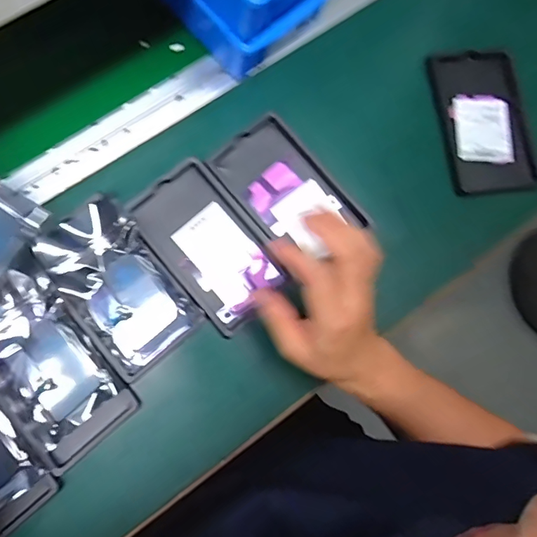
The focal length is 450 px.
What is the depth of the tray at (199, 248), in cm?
43.5
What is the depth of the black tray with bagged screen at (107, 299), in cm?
41.5
